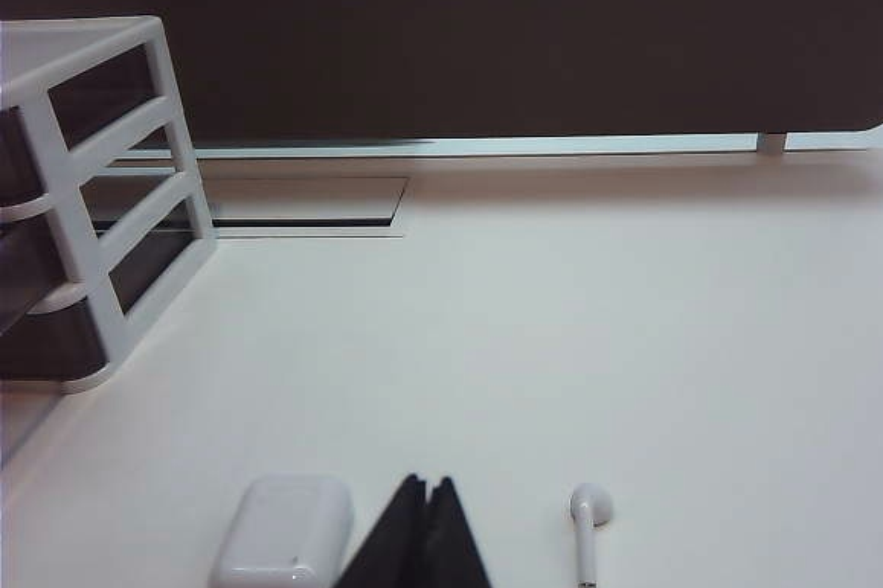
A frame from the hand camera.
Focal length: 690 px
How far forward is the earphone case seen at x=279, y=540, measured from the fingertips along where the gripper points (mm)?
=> About 94 millimeters.
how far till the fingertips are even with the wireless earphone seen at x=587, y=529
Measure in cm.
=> 10.9 centimeters ahead.
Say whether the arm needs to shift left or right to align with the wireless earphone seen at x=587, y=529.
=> The wireless earphone seen at x=587, y=529? right.
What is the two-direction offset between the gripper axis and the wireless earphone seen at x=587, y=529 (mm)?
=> It's 42 millimeters right and 155 millimeters down in the gripper's frame.
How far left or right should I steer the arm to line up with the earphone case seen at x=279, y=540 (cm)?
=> Should be 7.1 centimeters left.
